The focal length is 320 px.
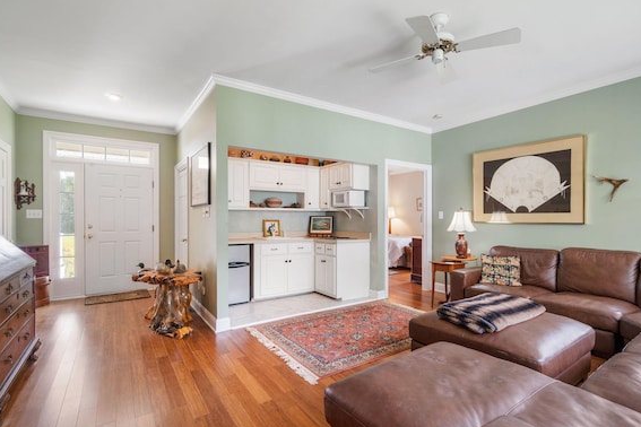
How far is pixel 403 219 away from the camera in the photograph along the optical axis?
813 centimetres

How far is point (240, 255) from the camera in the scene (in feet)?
14.5

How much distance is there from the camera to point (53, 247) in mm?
4634

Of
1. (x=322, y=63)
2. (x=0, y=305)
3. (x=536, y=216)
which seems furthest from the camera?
(x=536, y=216)

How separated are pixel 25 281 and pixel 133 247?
8.31 feet

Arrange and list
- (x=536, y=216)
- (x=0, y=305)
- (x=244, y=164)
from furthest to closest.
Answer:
(x=244, y=164) → (x=536, y=216) → (x=0, y=305)

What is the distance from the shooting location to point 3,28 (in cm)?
261

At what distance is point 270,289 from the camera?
4526 mm

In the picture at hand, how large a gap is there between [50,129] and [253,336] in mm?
4112

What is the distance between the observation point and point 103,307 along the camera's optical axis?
425 cm

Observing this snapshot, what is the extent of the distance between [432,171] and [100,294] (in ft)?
17.7

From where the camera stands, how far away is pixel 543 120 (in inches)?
148

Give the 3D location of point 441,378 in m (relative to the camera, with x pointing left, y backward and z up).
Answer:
(-0.53, -1.36, -0.72)

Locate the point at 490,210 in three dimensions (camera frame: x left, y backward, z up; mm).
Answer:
(-2306, -4241, 38)

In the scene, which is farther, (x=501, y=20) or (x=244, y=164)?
(x=244, y=164)

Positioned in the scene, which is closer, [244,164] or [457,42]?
[457,42]

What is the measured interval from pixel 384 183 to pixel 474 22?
8.18 ft

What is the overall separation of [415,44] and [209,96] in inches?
86.6

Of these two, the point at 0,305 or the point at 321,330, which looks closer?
the point at 0,305

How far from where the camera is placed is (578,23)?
2.33 meters

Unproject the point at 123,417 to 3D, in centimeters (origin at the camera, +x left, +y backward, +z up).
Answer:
(116, -194, -121)

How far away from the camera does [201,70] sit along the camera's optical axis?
3.22 metres

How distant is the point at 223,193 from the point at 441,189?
3276mm
